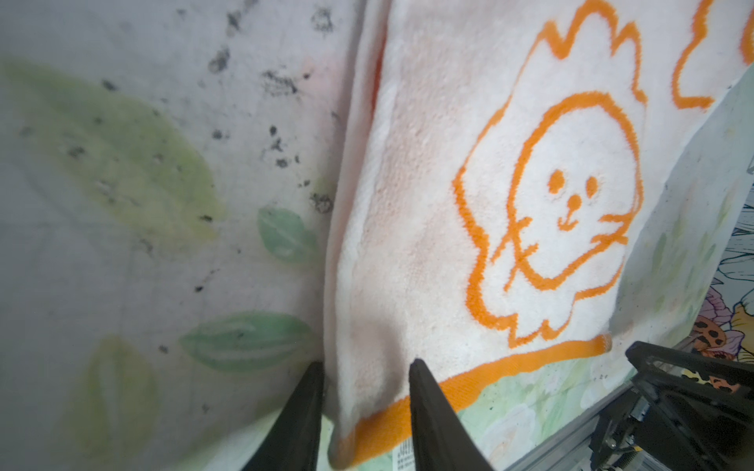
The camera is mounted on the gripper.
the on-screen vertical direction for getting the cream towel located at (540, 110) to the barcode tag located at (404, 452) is down
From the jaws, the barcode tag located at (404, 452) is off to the right as seen in the photo.
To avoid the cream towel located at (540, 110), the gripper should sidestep left.
